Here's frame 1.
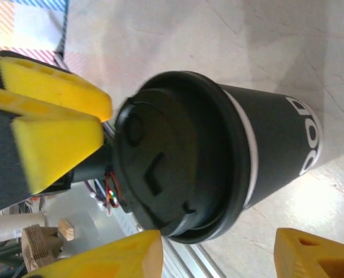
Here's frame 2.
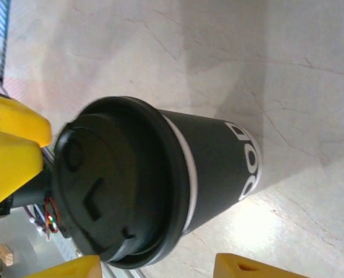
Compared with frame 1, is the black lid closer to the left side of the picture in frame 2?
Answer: Yes
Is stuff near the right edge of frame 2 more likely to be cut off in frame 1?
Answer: Yes
